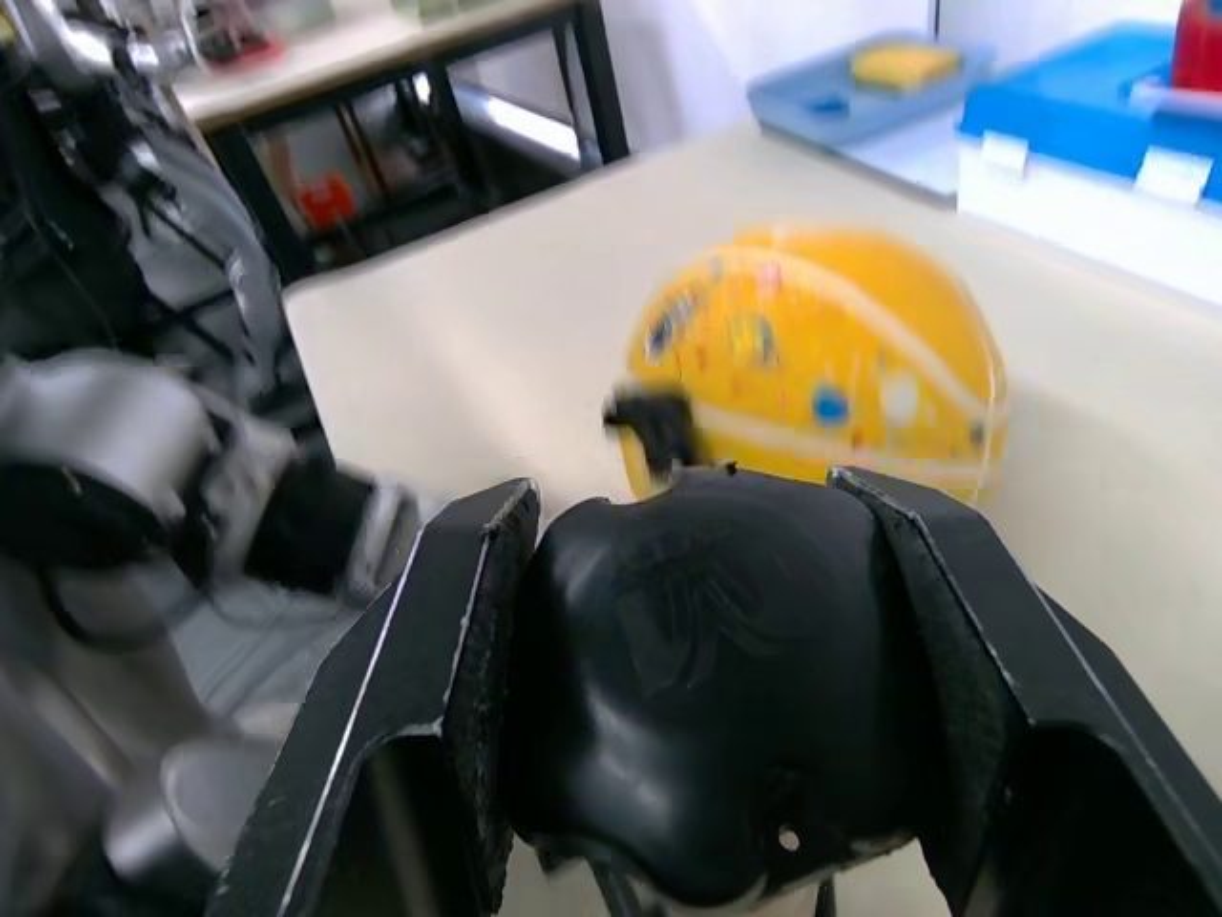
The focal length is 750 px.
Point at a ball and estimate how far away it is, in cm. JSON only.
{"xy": [821, 365], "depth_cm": 27.3}
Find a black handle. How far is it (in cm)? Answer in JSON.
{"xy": [697, 669], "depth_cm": 6.7}
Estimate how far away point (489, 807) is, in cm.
6.6
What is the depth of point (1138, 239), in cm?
48.5
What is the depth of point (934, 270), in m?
0.300
